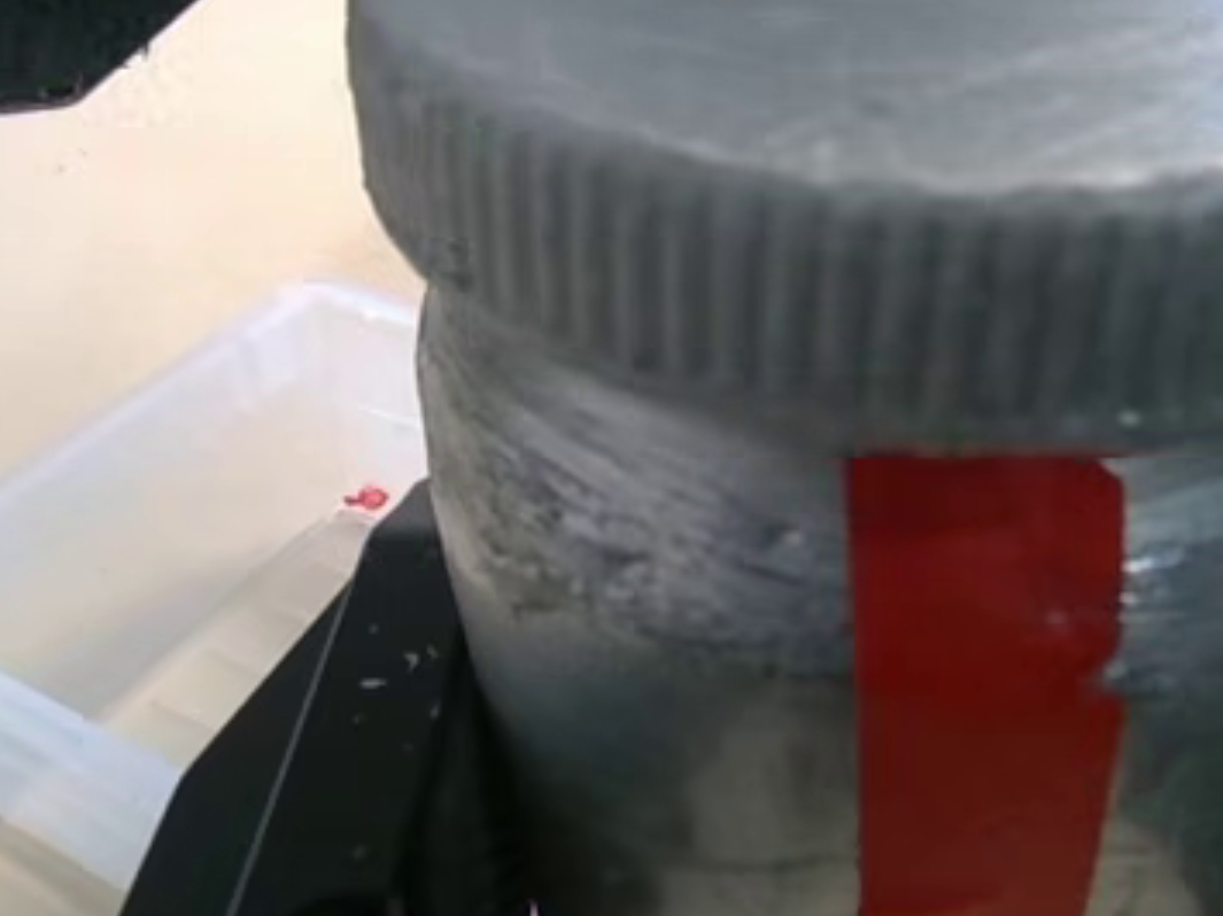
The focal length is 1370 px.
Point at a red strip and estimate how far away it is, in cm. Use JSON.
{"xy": [983, 783], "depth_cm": 5.6}
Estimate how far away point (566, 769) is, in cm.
6.4
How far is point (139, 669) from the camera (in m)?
0.23
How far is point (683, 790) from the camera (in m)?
0.06
